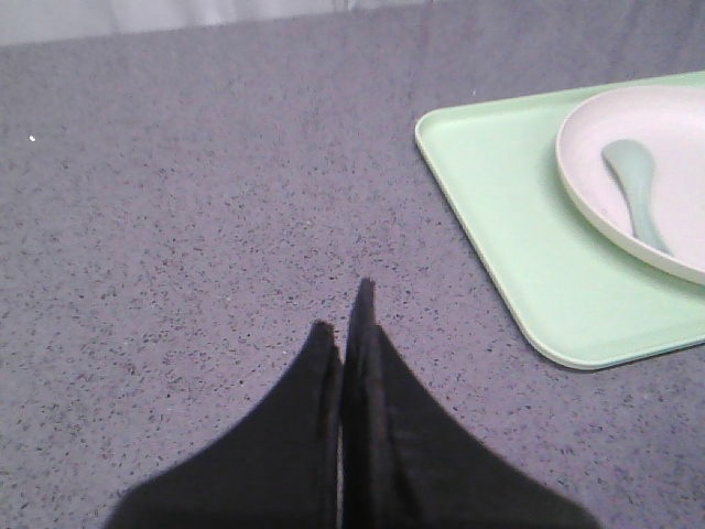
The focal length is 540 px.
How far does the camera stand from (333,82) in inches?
21.86

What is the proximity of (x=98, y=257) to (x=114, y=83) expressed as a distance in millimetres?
243

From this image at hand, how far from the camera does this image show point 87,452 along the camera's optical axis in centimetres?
28.6

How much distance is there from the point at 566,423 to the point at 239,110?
0.385 meters

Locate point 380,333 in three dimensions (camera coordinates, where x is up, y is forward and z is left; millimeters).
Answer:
(-19, 110, -6)

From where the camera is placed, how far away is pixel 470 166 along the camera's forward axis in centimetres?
45.3

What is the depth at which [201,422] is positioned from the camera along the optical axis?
297 mm

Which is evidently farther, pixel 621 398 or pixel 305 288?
pixel 305 288

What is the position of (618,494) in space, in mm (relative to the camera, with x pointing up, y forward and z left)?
(-128, 273, -133)

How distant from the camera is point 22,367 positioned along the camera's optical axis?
32.1 cm

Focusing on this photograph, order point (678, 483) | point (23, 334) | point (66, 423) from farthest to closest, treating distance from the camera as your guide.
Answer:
point (23, 334) → point (66, 423) → point (678, 483)

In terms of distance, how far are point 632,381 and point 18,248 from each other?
415 millimetres

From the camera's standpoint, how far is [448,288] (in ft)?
1.196

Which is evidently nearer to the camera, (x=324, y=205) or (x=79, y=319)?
(x=79, y=319)

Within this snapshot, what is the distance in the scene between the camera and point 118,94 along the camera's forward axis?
1.746ft

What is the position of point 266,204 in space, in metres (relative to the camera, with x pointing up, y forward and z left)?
(0.028, 0.423, 0.069)

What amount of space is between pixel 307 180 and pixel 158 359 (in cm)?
18.7

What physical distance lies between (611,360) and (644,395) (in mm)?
28

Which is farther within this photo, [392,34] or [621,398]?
[392,34]

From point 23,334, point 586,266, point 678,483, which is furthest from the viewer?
point 586,266

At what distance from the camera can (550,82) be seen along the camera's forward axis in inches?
21.92

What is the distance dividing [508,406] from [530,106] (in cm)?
31.2

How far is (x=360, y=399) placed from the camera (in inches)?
3.85
